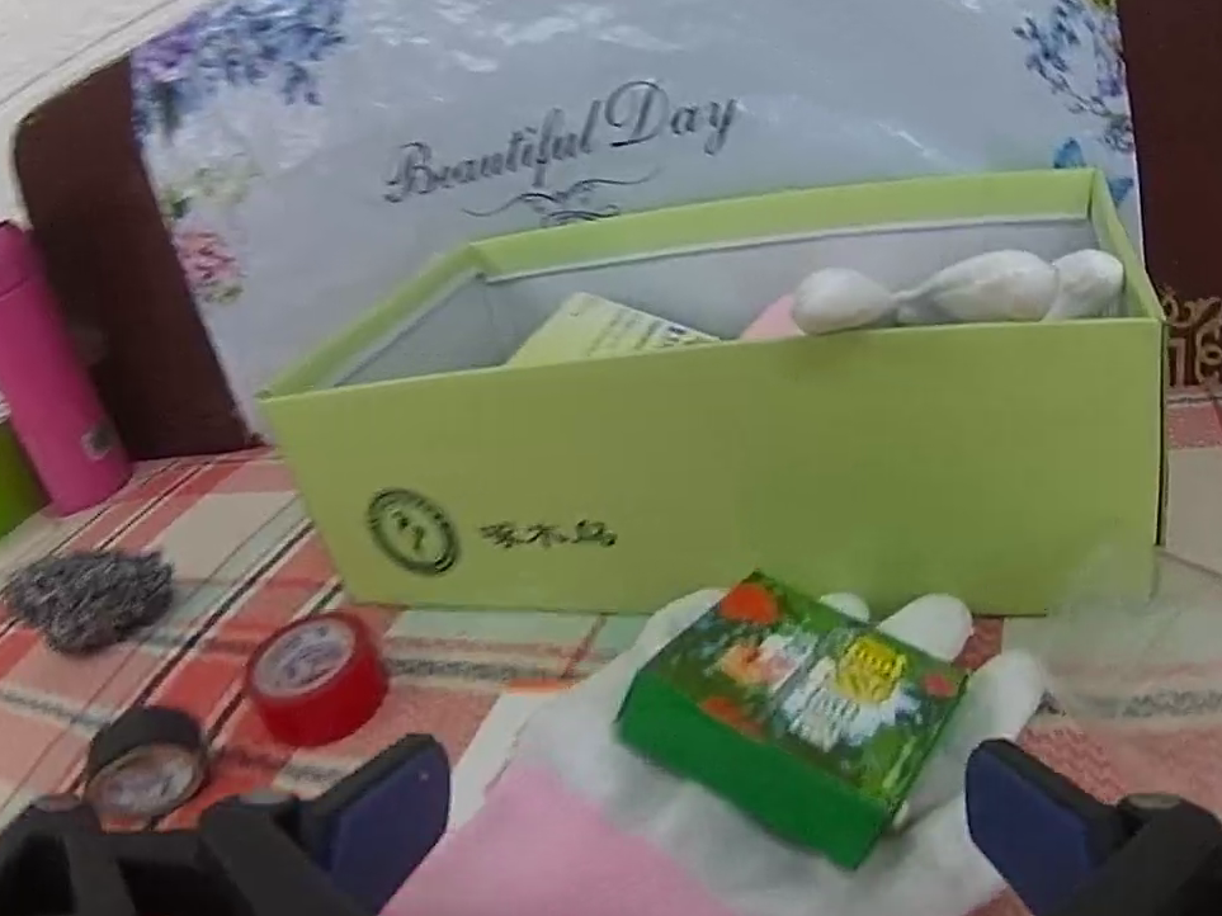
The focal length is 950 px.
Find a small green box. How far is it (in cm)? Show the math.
Pixel: (789, 713)
Endpoints: (668, 640), (918, 778)
Size in pixels = sqrt((918 - 668)^2 + (778 - 640)^2) = 286 px
Actual size ≈ 6.1 cm
Depth = focal length * actual size / size in pixels = 950 * 6.1 / 286 = 20.3 cm
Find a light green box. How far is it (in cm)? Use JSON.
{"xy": [739, 481], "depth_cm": 25.6}
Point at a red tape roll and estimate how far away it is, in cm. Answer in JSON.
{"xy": [316, 683], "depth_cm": 27.2}
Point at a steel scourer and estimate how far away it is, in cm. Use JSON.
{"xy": [89, 591], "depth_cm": 33.3}
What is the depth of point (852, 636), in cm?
22.4
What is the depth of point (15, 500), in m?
0.522
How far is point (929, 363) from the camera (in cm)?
22.0
